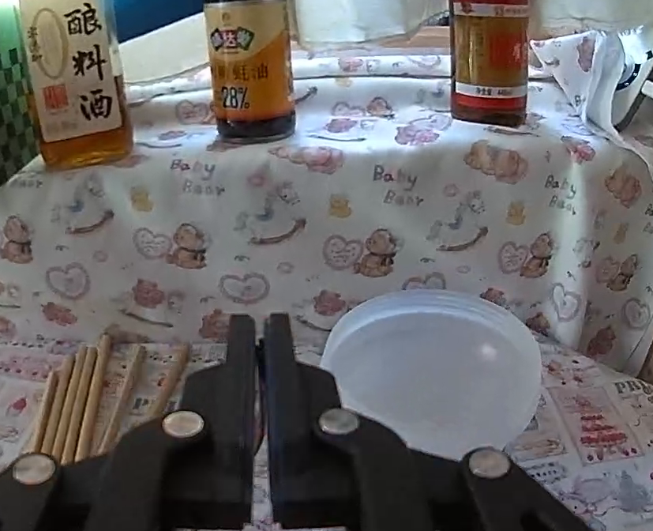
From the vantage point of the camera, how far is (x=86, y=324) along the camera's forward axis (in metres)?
0.345

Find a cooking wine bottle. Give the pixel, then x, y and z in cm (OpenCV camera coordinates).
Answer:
[72,50], at (-16.3, -13.8, 25.9)

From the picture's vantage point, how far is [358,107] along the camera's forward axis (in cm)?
38.4

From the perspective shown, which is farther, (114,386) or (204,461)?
(114,386)

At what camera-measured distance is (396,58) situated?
0.395 m

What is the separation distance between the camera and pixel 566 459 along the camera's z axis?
25.4 cm

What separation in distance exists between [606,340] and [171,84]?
1.510 feet

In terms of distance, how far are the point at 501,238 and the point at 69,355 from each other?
1.105 feet

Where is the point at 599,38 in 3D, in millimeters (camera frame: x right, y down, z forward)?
(224, -167, 306)

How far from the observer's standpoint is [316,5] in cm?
26.2

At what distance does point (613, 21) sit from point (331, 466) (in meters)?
0.369

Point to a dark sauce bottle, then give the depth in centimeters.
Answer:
(245, 10), 27.5 centimeters

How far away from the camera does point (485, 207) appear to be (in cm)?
32.5

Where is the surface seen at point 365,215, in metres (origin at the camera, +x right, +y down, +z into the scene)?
(0.026, -0.033, 0.320)

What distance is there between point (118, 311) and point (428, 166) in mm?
247

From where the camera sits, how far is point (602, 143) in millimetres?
310

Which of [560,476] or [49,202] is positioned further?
[49,202]

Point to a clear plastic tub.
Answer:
[431,374]

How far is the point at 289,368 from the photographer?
3.98 inches

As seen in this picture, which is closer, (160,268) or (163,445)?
(163,445)
